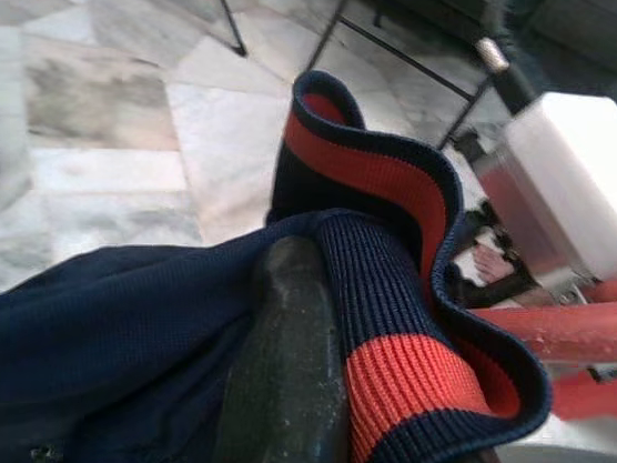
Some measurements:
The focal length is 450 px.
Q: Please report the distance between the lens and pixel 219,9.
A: 49.9 inches
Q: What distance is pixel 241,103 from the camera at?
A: 43.3 inches
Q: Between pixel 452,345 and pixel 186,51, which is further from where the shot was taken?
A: pixel 186,51
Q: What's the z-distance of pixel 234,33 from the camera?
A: 45.2 inches
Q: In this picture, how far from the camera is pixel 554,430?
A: 34.5 inches
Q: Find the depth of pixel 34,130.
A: 36.1 inches
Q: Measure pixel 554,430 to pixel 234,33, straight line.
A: 45.5 inches
